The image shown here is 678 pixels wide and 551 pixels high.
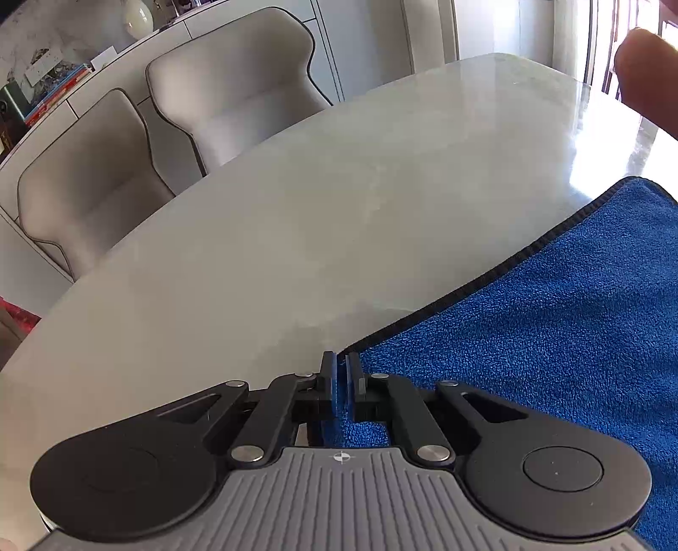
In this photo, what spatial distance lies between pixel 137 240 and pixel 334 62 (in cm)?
102.7

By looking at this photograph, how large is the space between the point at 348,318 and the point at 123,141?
0.763 m

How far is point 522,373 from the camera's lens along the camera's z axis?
143 mm

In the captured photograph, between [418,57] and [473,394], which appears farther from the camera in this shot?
[418,57]

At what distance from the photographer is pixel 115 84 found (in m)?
0.606

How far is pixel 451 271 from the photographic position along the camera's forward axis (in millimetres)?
189

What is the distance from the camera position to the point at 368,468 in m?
0.055

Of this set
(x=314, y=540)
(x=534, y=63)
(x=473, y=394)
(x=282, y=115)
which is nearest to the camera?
(x=314, y=540)

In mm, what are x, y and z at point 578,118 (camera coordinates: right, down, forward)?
(283, -198, 256)

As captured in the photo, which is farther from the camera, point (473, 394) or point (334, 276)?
point (334, 276)

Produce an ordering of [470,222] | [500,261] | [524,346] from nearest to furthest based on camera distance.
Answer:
[524,346]
[500,261]
[470,222]

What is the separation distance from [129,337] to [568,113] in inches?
20.41

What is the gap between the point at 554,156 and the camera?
22.7 cm

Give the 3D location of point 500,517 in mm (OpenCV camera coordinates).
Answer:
(27, 39, 37)

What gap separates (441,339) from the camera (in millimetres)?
167

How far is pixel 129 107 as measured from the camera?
21.42 inches

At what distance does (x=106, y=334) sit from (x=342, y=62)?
115.6cm

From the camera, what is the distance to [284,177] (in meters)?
0.280

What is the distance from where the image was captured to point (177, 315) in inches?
8.62

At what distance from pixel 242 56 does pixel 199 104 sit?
173 millimetres

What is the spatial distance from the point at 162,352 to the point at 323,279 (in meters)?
0.133

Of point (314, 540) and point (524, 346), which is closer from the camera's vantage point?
point (314, 540)

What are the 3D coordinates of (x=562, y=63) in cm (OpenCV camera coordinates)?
(140.4, -139.8, 123.6)
